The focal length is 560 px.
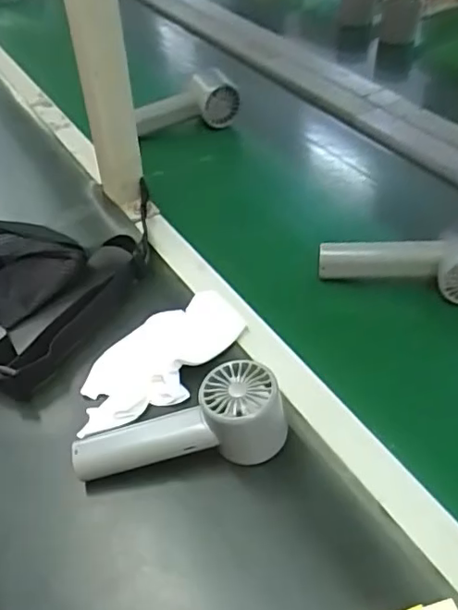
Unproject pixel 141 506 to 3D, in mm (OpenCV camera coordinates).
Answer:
(-64, 147, 384)

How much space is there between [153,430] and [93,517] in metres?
0.077

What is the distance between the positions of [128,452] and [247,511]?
0.096 metres

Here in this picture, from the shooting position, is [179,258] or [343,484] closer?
[343,484]

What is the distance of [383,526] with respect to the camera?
0.354 metres

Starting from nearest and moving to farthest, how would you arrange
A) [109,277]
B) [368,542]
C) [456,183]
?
1. [368,542]
2. [109,277]
3. [456,183]

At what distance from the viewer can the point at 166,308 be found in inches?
20.80

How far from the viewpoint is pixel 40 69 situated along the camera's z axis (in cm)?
132.2

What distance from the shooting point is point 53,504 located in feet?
1.288

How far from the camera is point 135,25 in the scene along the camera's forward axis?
126.5 cm

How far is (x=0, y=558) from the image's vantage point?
358 mm

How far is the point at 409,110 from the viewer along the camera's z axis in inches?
31.54

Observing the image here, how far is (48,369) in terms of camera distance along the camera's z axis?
18.96 inches

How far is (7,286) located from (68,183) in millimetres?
239

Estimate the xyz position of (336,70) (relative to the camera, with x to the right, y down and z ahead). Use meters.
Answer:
(0.150, -0.321, 0.923)

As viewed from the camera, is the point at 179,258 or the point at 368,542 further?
the point at 179,258

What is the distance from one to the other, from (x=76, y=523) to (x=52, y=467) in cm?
6.5

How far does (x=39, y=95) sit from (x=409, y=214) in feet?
1.953

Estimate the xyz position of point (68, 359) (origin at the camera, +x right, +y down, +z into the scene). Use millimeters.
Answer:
(-143, 51, 490)

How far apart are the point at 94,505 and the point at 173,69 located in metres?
0.911

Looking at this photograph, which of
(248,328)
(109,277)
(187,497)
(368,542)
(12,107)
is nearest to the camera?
(368,542)

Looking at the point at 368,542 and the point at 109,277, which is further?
the point at 109,277

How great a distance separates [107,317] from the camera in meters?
0.520
